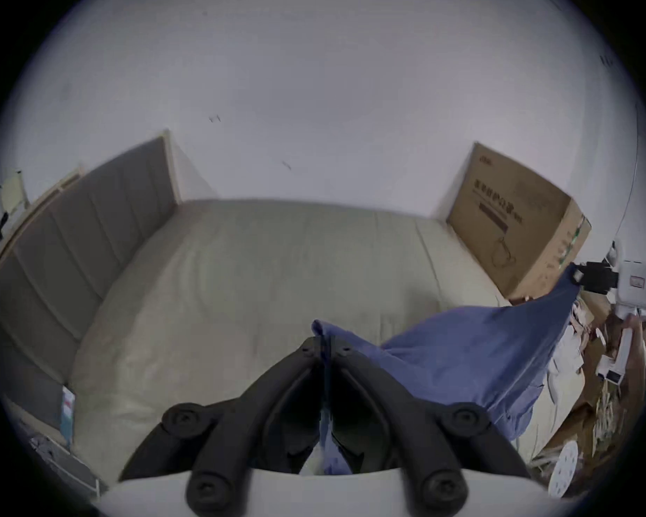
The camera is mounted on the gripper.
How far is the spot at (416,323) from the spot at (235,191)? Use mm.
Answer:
Around 921 millimetres
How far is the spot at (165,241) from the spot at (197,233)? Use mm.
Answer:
Around 132 millimetres
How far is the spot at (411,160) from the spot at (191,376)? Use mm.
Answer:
Around 1107 millimetres
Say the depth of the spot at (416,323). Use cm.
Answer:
Around 46.5 centimetres
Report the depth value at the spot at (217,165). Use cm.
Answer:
Around 76.9 centimetres
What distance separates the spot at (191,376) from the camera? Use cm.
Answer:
Around 30.0 centimetres
